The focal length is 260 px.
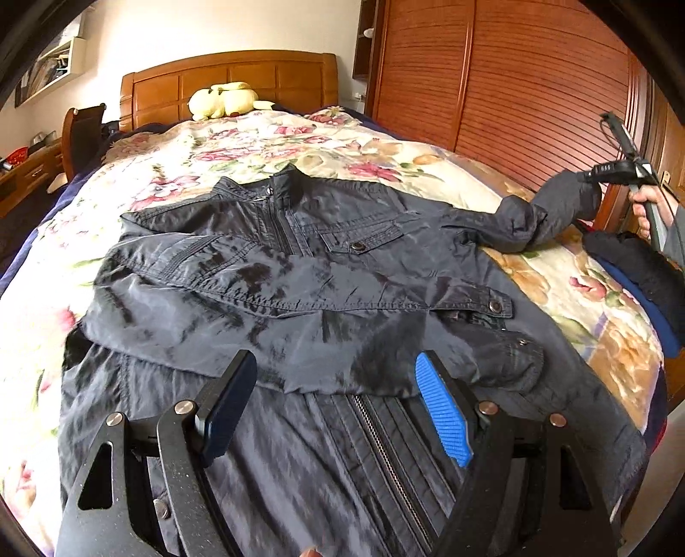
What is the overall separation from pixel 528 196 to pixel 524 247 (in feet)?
0.90

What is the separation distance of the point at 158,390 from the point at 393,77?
1589 millimetres

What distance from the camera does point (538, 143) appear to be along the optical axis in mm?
561

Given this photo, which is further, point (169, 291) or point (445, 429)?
point (169, 291)

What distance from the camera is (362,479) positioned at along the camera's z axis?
0.424 ft

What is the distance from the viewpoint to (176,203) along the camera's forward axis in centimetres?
35.7

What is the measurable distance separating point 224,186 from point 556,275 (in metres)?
0.61

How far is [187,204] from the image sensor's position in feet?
1.18

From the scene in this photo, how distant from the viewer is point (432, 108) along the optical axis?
0.94 metres

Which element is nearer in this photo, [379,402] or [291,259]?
[379,402]

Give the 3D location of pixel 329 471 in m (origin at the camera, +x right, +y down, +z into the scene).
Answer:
(-0.005, 0.112, 0.132)

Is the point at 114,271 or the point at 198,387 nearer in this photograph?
the point at 198,387

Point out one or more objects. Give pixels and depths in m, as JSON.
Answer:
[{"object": "bedspread", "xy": [300, 142], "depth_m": 0.813}, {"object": "jacket", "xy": [300, 266], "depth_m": 0.294}]

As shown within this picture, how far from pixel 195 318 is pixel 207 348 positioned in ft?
0.12

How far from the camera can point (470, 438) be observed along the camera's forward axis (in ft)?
0.20

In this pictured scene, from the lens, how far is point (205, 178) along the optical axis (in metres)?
0.53

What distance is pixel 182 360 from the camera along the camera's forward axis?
180 millimetres

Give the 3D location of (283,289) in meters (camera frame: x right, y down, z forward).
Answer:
(-0.053, 0.002, 0.262)
